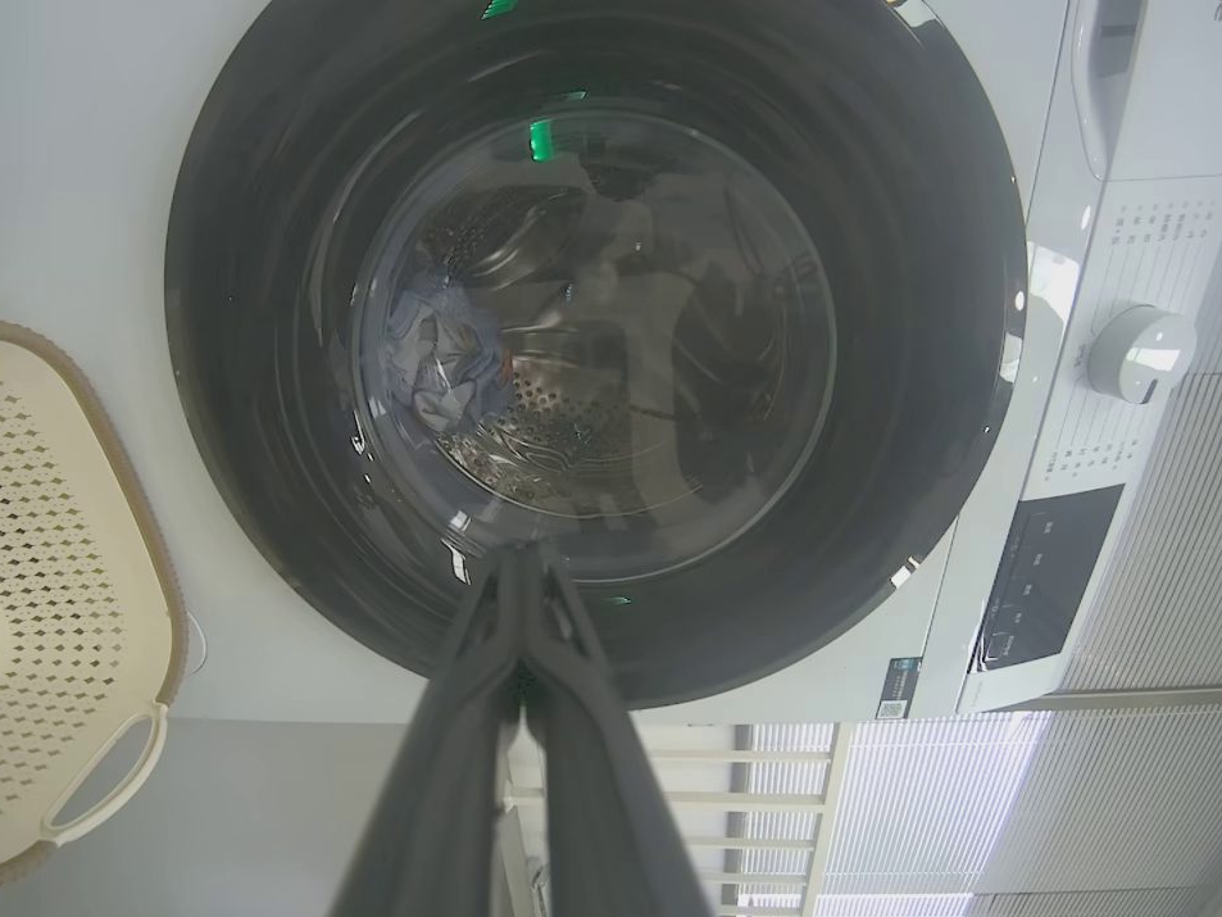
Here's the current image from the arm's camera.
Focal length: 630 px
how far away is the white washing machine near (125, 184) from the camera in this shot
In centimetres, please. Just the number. 35.4
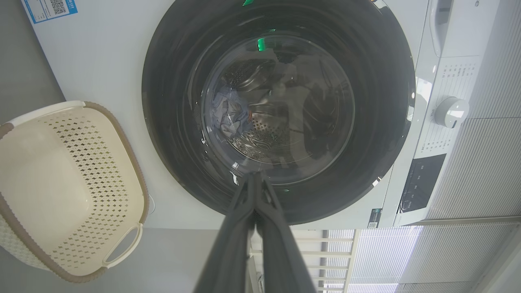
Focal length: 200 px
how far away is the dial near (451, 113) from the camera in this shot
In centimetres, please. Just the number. 34.4
